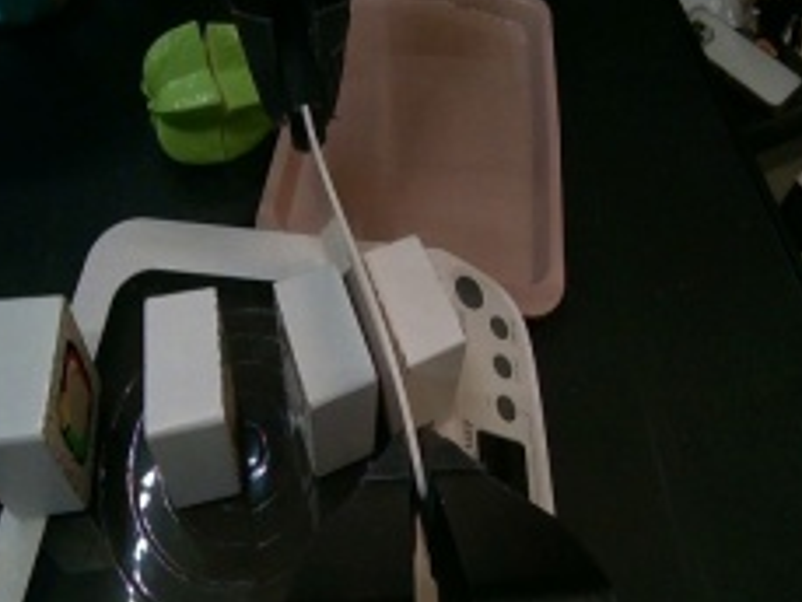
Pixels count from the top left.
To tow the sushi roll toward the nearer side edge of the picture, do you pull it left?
Yes.
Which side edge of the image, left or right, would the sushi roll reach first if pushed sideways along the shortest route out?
Left.
